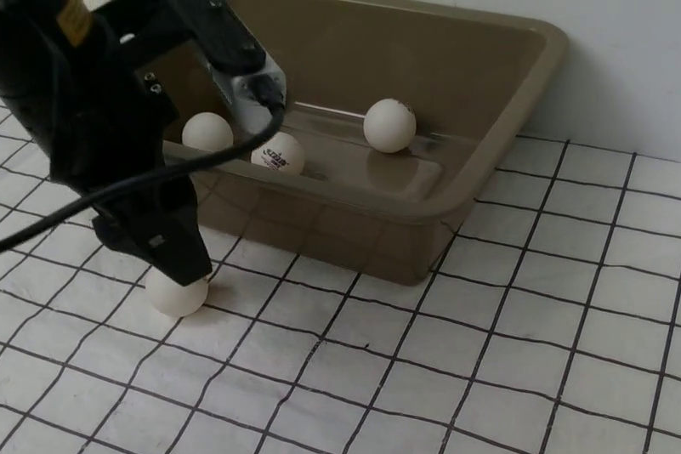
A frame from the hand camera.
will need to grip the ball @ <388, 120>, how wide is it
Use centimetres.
My estimate is 4 cm.

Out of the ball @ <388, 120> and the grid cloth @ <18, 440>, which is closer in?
The grid cloth is closer to the camera.

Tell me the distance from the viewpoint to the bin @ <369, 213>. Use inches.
Somewhere near 17 in.

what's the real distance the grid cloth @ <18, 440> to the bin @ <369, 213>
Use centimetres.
The distance is about 25 cm.

